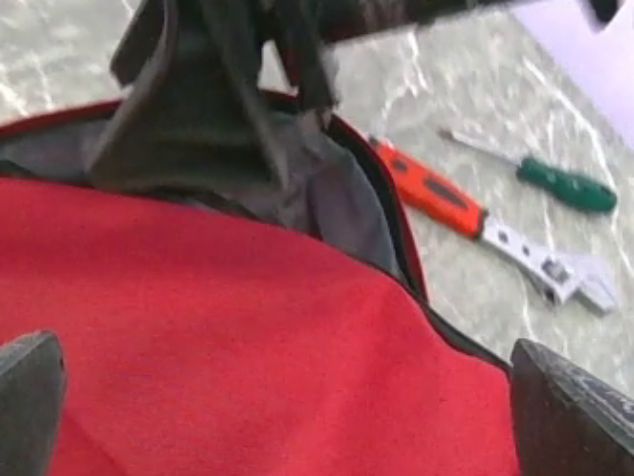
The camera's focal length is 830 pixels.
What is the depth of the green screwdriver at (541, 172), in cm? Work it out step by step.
Physical size: about 13.3 cm
Edges: (469, 136), (612, 208)
Size in the image = sqrt((612 - 469)^2 + (208 - 136)^2) = 160 px
Depth = focal length * physical size / size in the image = 830 * 13.3 / 160 = 69.0 cm
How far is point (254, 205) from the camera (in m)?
0.448
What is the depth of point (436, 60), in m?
0.722
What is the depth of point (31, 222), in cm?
35.9
